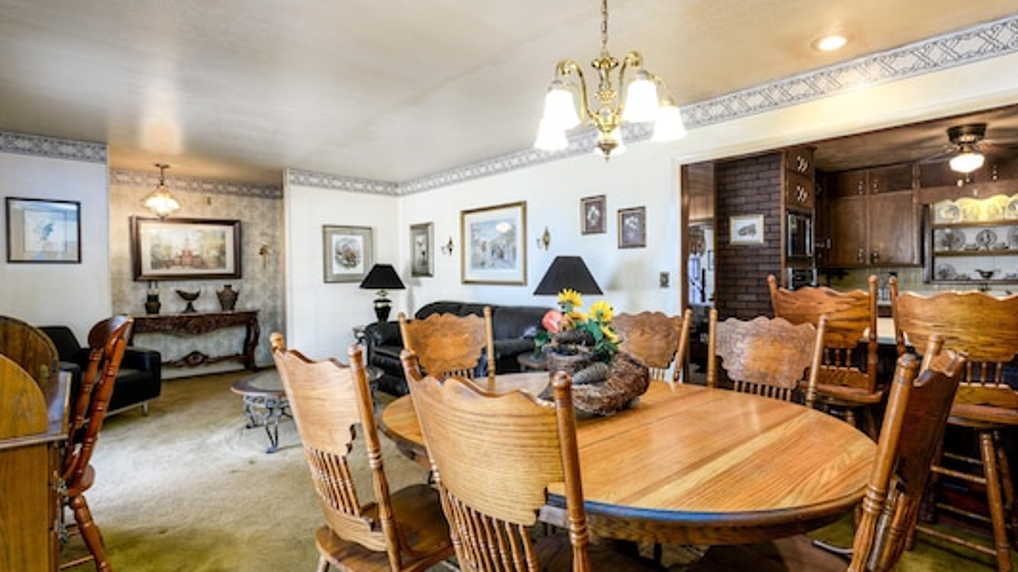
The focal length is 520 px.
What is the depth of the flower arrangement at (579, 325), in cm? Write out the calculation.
Opposite edges: (542, 318), (620, 342)
Physical span ~ 27.5 cm
Span in pixels = sqrt((620 - 542)**2 + (342 - 318)**2) = 82 px
Distance = focal length * physical span / span in pixels = 520 * 27.5 / 82 = 174.4 cm
